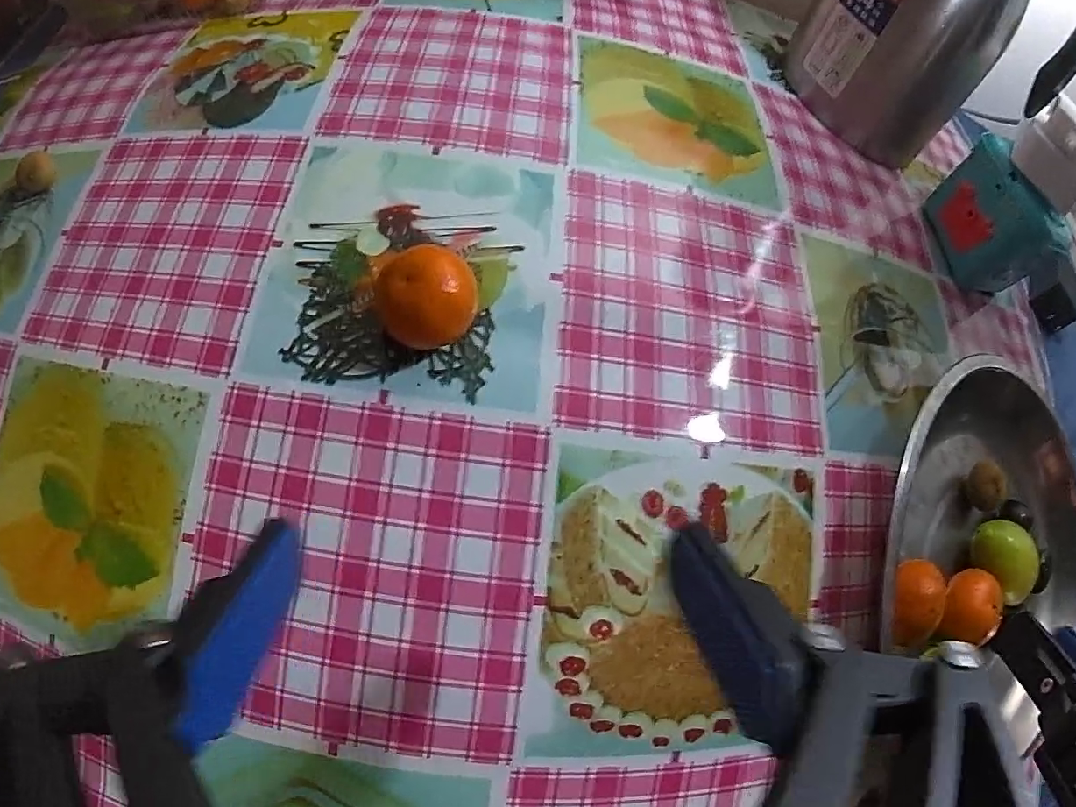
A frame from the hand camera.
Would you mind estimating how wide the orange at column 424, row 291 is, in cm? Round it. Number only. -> 4
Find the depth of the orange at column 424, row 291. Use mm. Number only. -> 175
